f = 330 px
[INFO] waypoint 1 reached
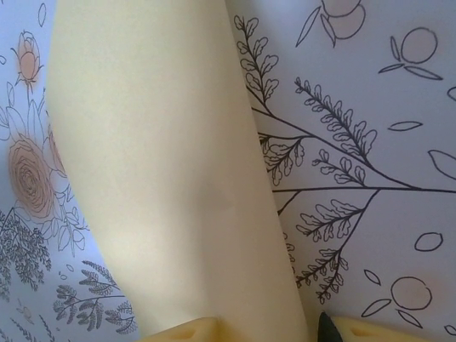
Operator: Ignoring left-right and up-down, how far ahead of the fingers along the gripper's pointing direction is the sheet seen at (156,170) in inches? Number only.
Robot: 0.9
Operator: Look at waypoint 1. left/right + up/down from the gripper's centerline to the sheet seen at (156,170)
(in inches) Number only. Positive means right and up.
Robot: -1.4, +1.5
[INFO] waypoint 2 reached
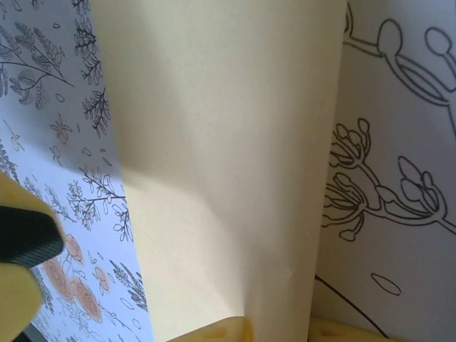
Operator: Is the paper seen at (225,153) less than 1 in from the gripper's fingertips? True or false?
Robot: False
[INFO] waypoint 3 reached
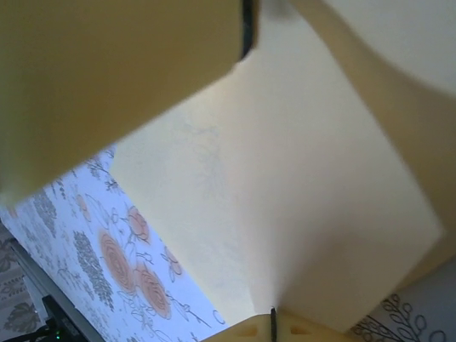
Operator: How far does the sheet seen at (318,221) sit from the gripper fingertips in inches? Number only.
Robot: 1.5
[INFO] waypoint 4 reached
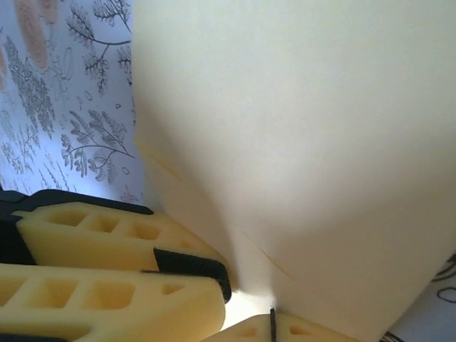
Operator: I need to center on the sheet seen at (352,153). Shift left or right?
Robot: right
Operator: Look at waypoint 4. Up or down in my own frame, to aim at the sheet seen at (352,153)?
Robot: up
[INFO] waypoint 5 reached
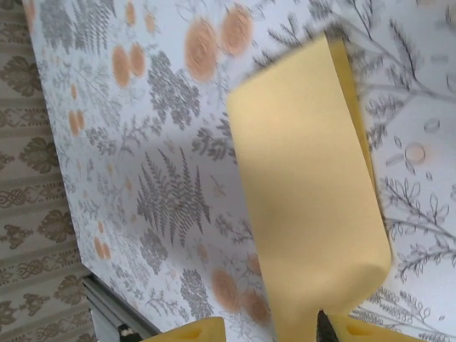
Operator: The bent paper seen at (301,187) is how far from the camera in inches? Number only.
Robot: 7.6
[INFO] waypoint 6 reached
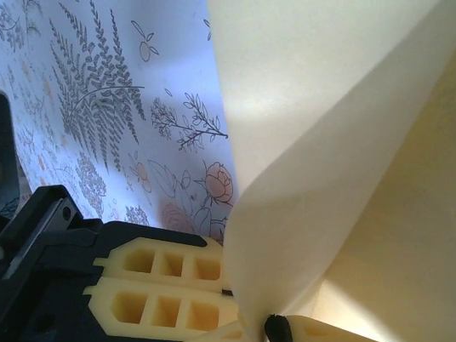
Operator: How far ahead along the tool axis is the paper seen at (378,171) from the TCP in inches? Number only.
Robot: 0.2
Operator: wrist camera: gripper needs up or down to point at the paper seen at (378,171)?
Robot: up
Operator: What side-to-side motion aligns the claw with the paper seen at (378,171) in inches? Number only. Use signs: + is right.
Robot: +1.0
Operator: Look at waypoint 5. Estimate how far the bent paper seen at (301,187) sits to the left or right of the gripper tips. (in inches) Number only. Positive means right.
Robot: +0.7
